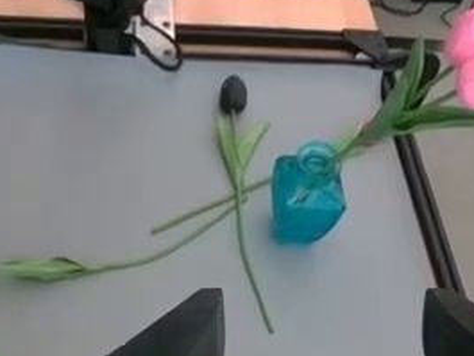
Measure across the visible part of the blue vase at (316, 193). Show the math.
Physical size ≈ 7.0 cm
Opposite edges: (272, 193), (344, 193)
Apparent size = 344 - 272 = 72 px
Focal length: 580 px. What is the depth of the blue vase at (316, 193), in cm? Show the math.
Distance = focal length · physical size / apparent size = 580 · 7.0 / 72 = 56.4 cm
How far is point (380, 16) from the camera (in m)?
2.286
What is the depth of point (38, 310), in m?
0.552
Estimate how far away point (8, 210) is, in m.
0.603
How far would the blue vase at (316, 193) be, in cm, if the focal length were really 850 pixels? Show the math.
Distance = focal length · physical size / apparent size = 850 · 7.0 / 72 = 82.6 cm
